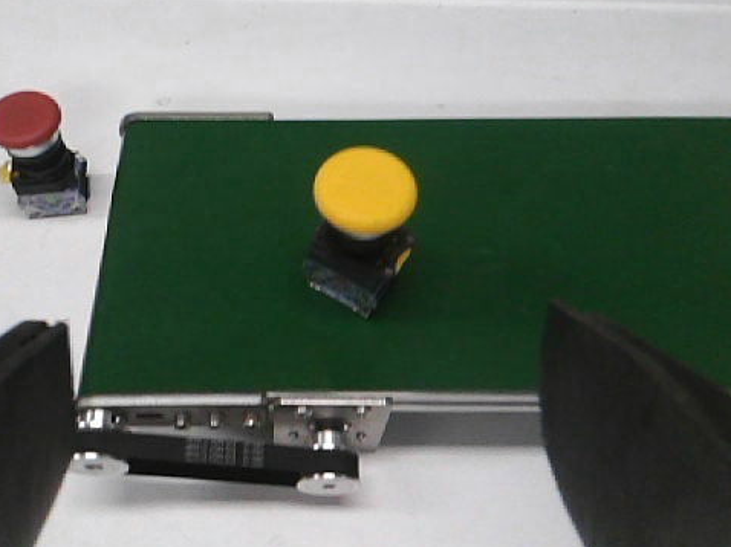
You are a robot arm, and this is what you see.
If a line-scan sensor read this frame column by column starting from the right edge, which would it capture first, the red button located at (22,119) or the yellow button located at (366,191)? Answer: the yellow button
In image terms, which way, right or left, should the gripper shift to go from the red button located at (22,119) over to the yellow button located at (366,191)? Answer: right
